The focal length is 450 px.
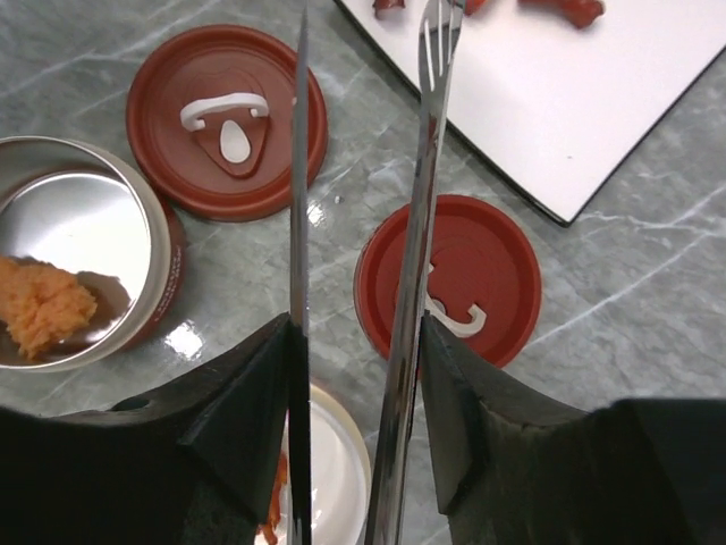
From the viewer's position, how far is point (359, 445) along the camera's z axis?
0.228 metres

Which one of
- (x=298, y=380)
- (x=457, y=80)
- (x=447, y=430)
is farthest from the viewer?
(x=457, y=80)

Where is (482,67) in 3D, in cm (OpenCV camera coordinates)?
(7.1, -13.0, 28.5)

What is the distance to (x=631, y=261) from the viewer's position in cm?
30.5

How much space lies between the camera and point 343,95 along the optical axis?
0.285 metres

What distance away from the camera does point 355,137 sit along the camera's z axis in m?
0.284

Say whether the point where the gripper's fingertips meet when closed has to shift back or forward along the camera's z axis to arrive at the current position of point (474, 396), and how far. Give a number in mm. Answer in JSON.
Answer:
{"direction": "back", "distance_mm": 70}

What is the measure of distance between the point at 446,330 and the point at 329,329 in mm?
160

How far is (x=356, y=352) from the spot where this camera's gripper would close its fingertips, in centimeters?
13.2

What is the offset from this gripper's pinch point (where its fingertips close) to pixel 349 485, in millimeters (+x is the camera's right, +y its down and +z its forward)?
(-6, 98, 91)

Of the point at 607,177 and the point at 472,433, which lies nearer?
the point at 472,433

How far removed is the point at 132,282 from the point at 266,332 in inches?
6.51

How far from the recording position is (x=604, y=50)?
0.296 m

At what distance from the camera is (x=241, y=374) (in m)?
0.093

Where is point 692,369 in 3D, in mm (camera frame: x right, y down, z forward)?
(223, 69, 307)

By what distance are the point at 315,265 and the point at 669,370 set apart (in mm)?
253

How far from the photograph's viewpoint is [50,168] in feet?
0.782

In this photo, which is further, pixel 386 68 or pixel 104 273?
pixel 386 68

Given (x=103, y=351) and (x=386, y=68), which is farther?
(x=386, y=68)

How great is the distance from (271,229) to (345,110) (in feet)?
0.294

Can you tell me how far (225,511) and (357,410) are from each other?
0.201 m

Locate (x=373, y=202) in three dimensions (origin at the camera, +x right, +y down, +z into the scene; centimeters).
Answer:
(0.1, -4.3, 28.4)

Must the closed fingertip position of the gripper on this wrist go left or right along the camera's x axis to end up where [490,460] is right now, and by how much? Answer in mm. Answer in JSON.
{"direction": "right", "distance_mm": 21}

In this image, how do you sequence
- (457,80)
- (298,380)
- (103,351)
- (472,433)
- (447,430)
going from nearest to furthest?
1. (472,433)
2. (447,430)
3. (298,380)
4. (103,351)
5. (457,80)

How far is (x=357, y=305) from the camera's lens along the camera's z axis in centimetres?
27.0

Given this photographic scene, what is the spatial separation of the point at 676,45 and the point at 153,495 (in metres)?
0.380

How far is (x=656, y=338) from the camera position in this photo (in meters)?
0.304
